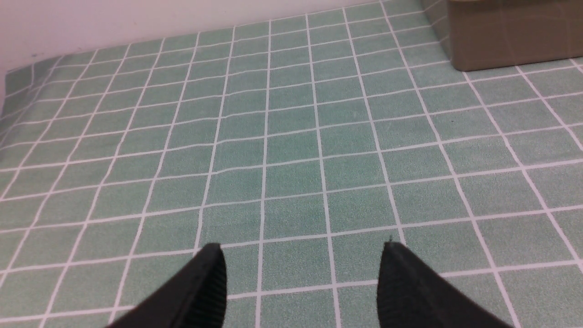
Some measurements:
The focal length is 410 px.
Q: What's the distance from my viewpoint to the point at (x=432, y=39) in cm?
A: 45.2 cm
Q: How far back from the lens is the point at (x=251, y=83) in cm?
A: 44.8 cm
Q: Which has the larger depth value, the point at (x=12, y=266) or the point at (x=538, y=274)?
A: the point at (x=12, y=266)
Q: Which lies at a shorter distance from the camera: the point at (x=62, y=64) or the point at (x=34, y=207)?
A: the point at (x=34, y=207)
Q: Estimate the camera's range to the point at (x=449, y=105). Answer in cm.
A: 36.8 cm
Q: How long would a straight line from the point at (x=34, y=207) to the point at (x=432, y=39) be in cm?
A: 42.6 cm
